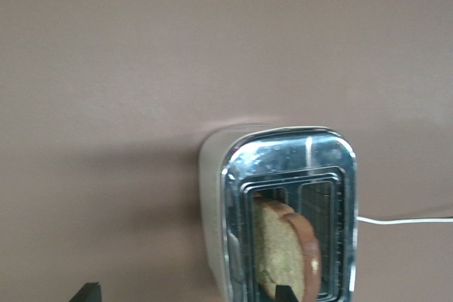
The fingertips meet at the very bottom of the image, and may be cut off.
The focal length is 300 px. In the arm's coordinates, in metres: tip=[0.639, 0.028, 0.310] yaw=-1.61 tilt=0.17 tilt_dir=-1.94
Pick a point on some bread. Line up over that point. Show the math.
Bread: pixel (286, 242)
Spot straight below the gripper: (170, 189)
Offset right in the image ≈ 0.102 m
Offset up in the image ≈ -0.016 m
Image right, in the arm's axes = (cos(yaw), sin(yaw)) = (cos(-1.61), sin(-1.61)) = (-0.039, -0.999)
Image up, in the arm's axes = (-sin(yaw), cos(yaw)) = (0.999, -0.039)
Move = offset right · image right + offset up · image up = 0.102 · (-0.039, -0.999) + (-0.016) · (0.999, -0.039) = (-0.020, -0.101) m
Target = tip + move = (0.639, 0.028) + (-0.020, -0.101) = (0.619, -0.073) m
Distance to move = √((-0.020)² + (-0.101)²) = 0.103 m
Already lined up (within 0.02 m)? 0.103 ≥ 0.02, so no
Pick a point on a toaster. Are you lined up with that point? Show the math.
Toaster: pixel (299, 167)
Spot straight below the gripper: (170, 189)
Offset right in the image ≈ 0.125 m
Offset up in the image ≈ 0.052 m
Image right, in the arm's axes = (cos(yaw), sin(yaw)) = (cos(-1.61), sin(-1.61)) = (-0.039, -0.999)
Image up, in the arm's axes = (-sin(yaw), cos(yaw)) = (0.999, -0.039)
Move = offset right · image right + offset up · image up = 0.125 · (-0.039, -0.999) + 0.052 · (0.999, -0.039) = (0.047, -0.127) m
Target = tip + move = (0.639, 0.028) + (0.047, -0.127) = (0.686, -0.099) m
Distance to move = √(0.047² + (-0.127)²) = 0.135 m
Lined up (within 0.02 m)? 0.135 ≥ 0.02, so no
